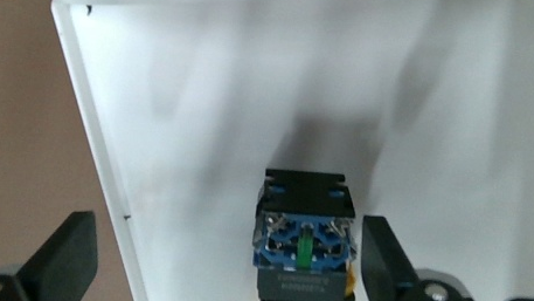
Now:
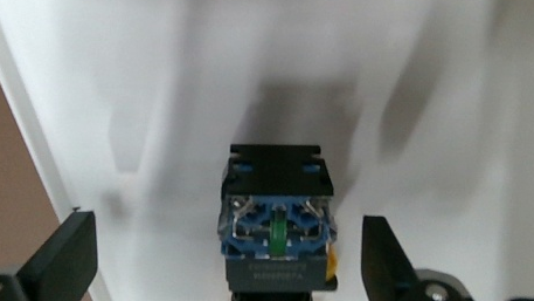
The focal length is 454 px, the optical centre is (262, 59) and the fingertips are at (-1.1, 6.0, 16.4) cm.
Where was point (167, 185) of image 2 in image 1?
[209, 200]
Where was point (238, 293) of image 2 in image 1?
out of view
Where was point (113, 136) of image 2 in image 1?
[168, 154]
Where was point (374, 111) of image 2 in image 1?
[394, 147]
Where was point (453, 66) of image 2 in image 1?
[466, 104]
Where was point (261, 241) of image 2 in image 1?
[290, 255]
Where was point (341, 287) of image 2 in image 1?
out of view
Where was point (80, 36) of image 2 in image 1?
[149, 69]
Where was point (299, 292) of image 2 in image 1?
out of view
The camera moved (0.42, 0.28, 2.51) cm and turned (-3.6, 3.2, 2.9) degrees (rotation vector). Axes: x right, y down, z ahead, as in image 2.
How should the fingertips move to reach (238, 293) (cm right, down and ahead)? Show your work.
Match in image 1: out of view, so can't triangulate
Estimated depth ~ 15.2 cm
Right of the camera = (x - centre x) * depth / focal length = (238 - 262) * 15.2 / 454 = -0.8 cm
Down from the camera = (y - centre y) * depth / focal length = (293 - 59) * 15.2 / 454 = 7.8 cm
From the fingertips = (right, down, depth) - fingertips = (-0.8, 7.8, 15.2) - (-1.1, 6.0, 16.4) = (0.3, 1.8, -1.2) cm
Is that point where the fingertips would close? maybe
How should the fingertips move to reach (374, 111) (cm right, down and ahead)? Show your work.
Match in image 1: (394, 147)
Lens distortion: small
Without the rotation = (394, 147) rotated by (3.6, -3.2, -2.9) degrees = (369, 111)
Disparity in x = 369 - 374 = -5 px, too small to triangulate
Estimated depth ~ 15.4 cm
Right of the camera = (x - centre x) * depth / focal length = (374 - 262) * 15.4 / 454 = 3.8 cm
Down from the camera = (y - centre y) * depth / focal length = (111 - 59) * 15.4 / 454 = 1.8 cm
From the fingertips = (right, down, depth) - fingertips = (3.8, 1.8, 15.4) - (-1.1, 6.0, 16.4) = (4.9, -4.2, -1.0) cm
Is that point where the fingertips would close? no
